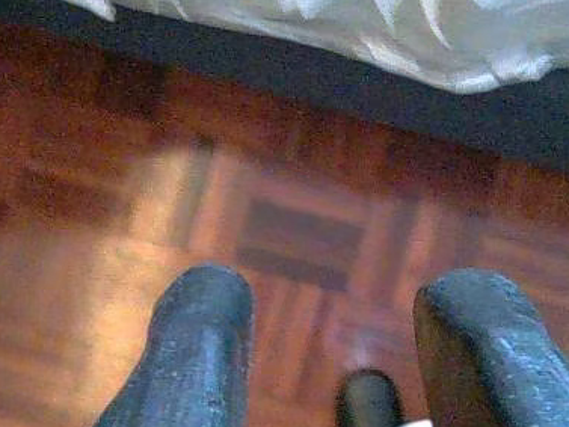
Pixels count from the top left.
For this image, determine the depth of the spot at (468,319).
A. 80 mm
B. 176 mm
A
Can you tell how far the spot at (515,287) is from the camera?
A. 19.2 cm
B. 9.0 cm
B
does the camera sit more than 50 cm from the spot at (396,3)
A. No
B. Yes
A
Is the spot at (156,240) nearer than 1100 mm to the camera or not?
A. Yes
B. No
A
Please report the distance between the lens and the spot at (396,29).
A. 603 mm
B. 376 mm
B
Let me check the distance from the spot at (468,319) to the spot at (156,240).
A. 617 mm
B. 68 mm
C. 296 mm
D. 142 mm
A
